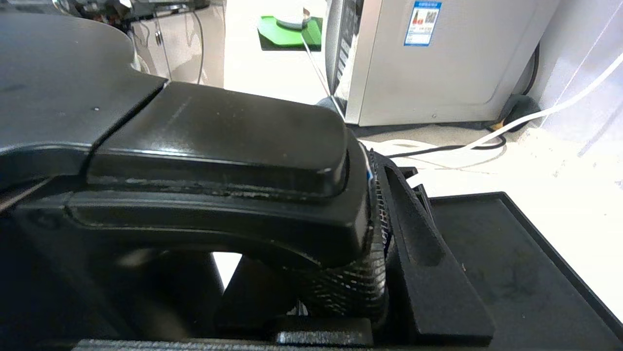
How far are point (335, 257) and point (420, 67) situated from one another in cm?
54.7

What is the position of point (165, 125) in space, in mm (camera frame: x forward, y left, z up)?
(63, 30, 10)

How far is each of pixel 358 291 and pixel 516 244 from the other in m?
0.45

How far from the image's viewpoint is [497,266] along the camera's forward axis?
0.40 metres

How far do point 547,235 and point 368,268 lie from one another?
0.53 m

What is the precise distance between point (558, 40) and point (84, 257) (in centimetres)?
74.3

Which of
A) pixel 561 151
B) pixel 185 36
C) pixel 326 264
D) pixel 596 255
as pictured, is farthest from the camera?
pixel 185 36

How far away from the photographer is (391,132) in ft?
1.95

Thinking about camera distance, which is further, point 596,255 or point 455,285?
point 596,255

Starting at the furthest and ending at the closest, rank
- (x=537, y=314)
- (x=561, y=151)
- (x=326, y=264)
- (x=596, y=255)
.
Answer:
(x=561, y=151) → (x=596, y=255) → (x=537, y=314) → (x=326, y=264)

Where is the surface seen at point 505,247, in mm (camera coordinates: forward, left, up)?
(424, -259, -94)

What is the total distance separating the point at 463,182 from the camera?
1.730 ft

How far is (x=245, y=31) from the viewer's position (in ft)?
3.29

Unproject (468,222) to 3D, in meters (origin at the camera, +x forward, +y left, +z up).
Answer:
(0.451, -0.221, -0.063)

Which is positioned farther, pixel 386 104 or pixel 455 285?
pixel 386 104

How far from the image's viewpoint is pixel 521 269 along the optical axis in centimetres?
40.0

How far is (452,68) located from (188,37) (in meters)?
1.31

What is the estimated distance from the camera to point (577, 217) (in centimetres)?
50.0

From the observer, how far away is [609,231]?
48.2 centimetres

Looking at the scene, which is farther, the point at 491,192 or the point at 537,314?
the point at 491,192

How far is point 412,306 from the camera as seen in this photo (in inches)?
2.55

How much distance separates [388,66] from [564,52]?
32.2cm

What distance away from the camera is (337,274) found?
64 millimetres
